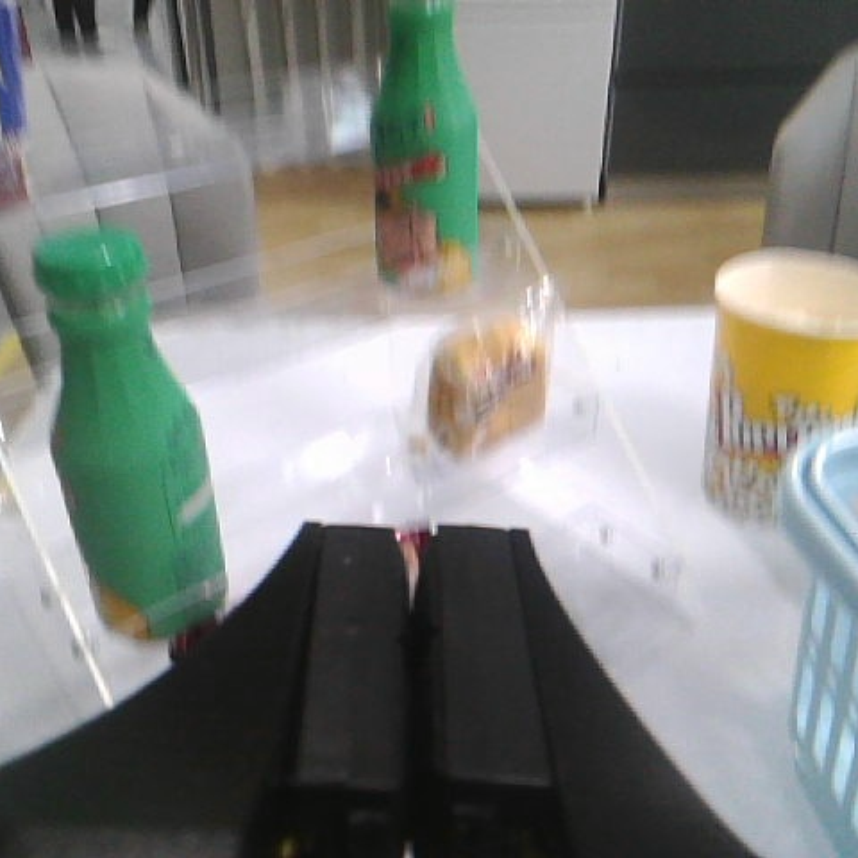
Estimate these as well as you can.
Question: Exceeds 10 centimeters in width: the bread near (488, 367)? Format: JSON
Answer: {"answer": false}

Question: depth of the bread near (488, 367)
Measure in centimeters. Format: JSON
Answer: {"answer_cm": 51.5}

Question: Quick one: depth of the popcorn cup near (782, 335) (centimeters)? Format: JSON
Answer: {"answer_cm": 55.4}

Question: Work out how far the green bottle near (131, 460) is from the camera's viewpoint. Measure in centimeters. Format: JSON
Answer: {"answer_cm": 37.7}

